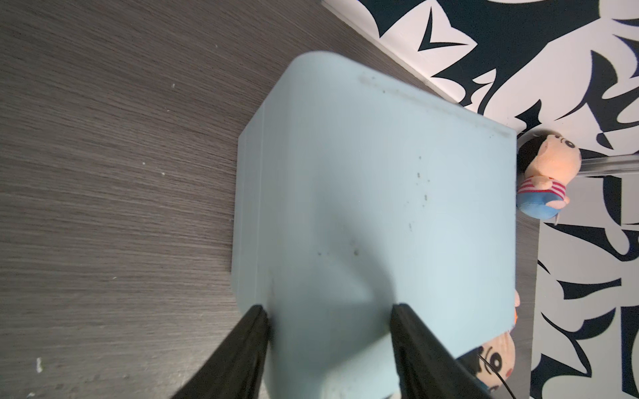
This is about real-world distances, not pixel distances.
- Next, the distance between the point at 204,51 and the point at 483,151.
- Approximately 0.242 m.
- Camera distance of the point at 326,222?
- Approximately 0.076 m.
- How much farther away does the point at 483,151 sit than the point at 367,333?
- Approximately 0.051 m.
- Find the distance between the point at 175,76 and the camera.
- Approximately 0.197 m.
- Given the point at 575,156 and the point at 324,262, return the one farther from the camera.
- The point at 575,156.
